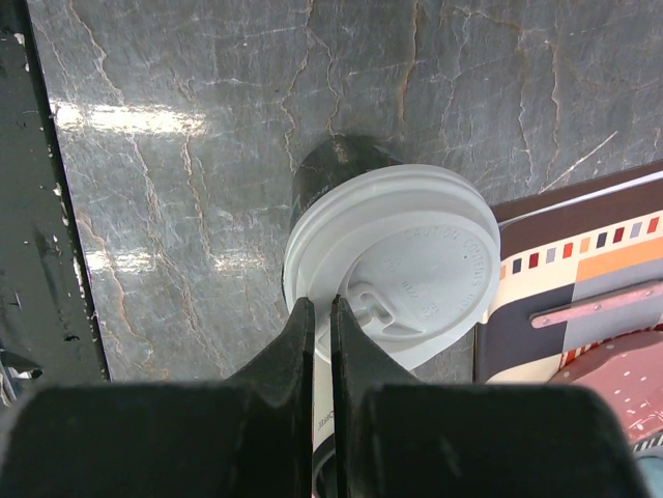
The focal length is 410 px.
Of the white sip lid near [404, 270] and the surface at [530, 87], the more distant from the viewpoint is the surface at [530, 87].
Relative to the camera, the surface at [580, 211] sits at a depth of 12 in.
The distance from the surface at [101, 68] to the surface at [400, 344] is 7 in.
